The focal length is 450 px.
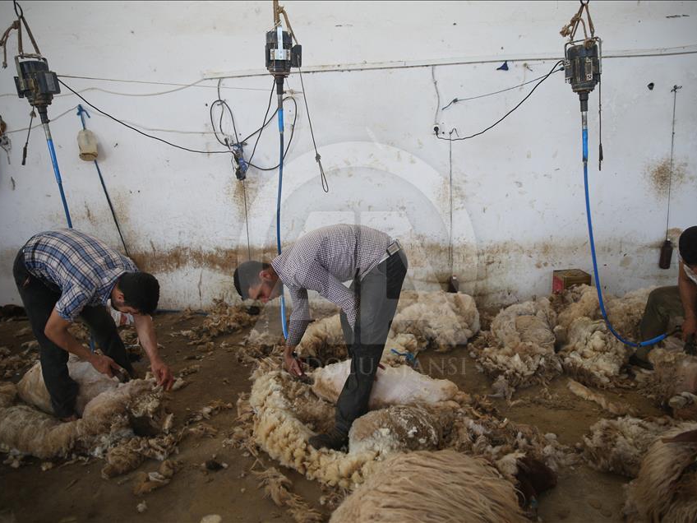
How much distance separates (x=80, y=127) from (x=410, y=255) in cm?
379

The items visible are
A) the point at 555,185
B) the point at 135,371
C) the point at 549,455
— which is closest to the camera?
the point at 549,455

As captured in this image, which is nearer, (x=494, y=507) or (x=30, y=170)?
(x=494, y=507)

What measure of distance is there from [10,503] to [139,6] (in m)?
4.38

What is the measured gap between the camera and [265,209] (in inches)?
188

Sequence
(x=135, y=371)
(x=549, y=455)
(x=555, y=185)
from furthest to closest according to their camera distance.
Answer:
(x=555, y=185) → (x=135, y=371) → (x=549, y=455)

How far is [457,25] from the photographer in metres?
4.18

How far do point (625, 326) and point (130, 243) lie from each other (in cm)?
501

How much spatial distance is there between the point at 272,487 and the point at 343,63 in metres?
3.71

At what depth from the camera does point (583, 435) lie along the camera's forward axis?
2.68 meters

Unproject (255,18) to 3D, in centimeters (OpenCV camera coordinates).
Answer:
(-91, -238, 439)

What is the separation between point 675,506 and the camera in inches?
70.9

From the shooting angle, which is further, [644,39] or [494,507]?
[644,39]

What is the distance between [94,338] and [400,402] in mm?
2353

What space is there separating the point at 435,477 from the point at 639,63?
4.32 m

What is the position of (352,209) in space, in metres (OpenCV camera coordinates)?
(0.04, -0.54, 4.63)

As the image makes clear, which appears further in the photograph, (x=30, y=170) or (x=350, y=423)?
(x=30, y=170)

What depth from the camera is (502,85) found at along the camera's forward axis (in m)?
4.25

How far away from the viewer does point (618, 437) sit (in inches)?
96.5

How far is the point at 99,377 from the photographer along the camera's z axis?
307cm

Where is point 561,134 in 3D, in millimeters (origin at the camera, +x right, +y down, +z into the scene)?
(2071, -1232, 4286)

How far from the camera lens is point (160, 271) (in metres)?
5.13

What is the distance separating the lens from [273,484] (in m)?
2.33
